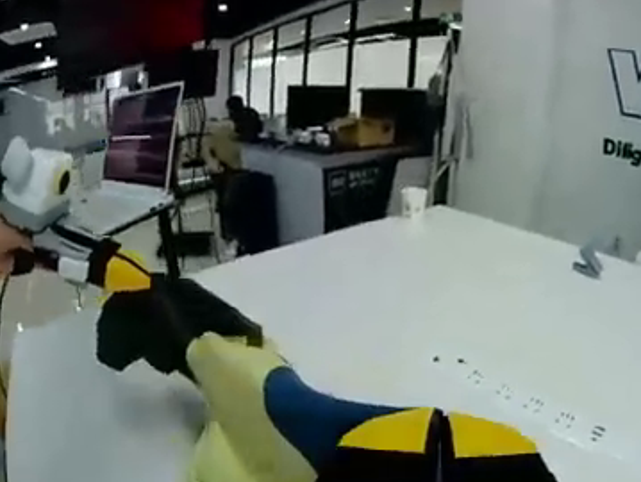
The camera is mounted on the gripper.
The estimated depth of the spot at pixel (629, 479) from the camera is 16.4 cm.
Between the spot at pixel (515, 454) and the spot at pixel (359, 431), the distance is 4.2 cm.
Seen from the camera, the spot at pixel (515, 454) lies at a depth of 7.3 cm.
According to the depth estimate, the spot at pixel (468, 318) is 36.2 cm from the camera.
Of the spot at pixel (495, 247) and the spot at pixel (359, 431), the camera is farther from the spot at pixel (495, 247).
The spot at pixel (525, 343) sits 31.5 cm from the camera.
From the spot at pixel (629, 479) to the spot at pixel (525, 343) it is 17.2 cm.
